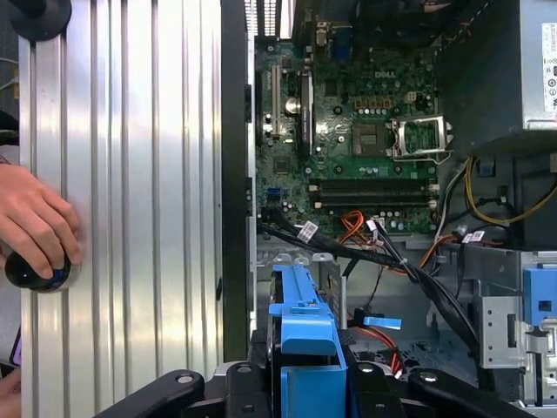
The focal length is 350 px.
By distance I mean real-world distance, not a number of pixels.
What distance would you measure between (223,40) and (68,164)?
0.959 ft

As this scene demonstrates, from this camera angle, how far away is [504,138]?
32.8 centimetres

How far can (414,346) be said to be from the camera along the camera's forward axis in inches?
17.34

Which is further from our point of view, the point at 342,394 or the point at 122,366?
the point at 122,366

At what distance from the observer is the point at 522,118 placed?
297 mm

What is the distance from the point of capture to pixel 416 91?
0.437 metres

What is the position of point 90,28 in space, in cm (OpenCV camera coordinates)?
(-24.4, -24.2, 44.7)

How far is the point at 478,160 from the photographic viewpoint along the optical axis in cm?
44.6

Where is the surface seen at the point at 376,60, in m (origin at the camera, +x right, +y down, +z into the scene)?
(0.127, -0.194, 0.437)

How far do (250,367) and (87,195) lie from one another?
413mm

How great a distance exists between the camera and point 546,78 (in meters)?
0.298

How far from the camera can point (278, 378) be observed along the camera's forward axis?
0.113 metres

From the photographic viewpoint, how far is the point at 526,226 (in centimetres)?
41.8

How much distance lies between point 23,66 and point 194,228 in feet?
1.017

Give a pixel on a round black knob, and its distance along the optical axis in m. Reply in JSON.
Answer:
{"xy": [34, 273], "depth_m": 0.391}

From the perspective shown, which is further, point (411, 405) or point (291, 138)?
point (291, 138)

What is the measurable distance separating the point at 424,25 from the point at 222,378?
0.391 meters
